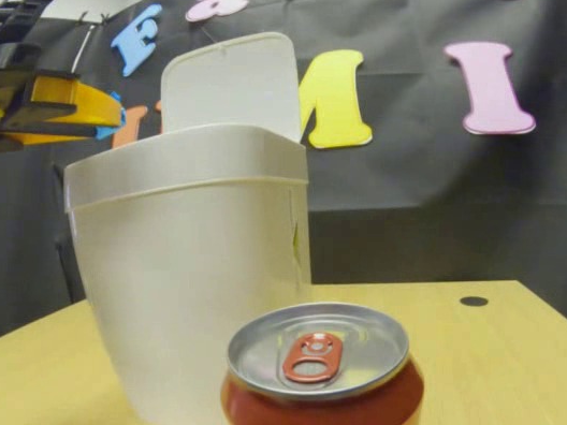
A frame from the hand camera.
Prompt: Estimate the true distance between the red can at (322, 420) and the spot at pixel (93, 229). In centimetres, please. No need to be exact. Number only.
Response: 26

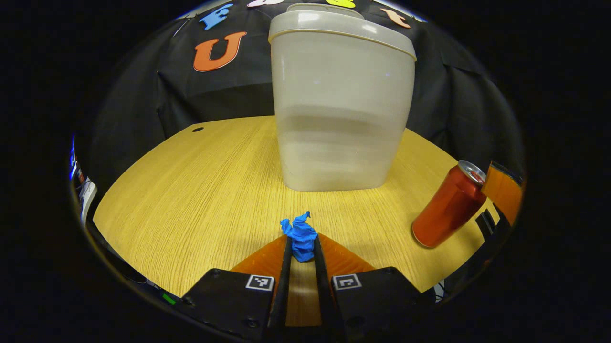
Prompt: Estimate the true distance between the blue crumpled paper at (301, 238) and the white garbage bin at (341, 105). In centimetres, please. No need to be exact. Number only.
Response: 16

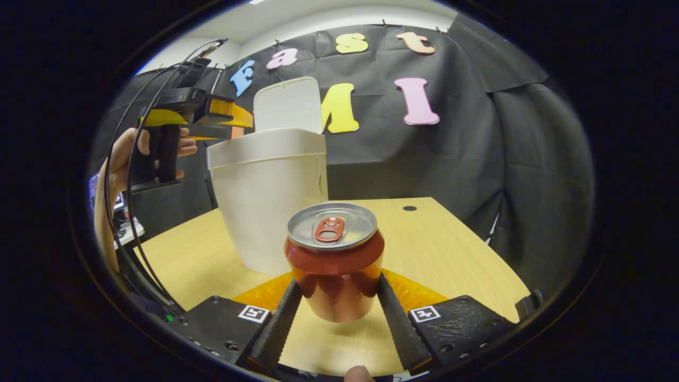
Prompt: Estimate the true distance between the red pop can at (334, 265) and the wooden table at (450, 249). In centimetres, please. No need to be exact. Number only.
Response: 36

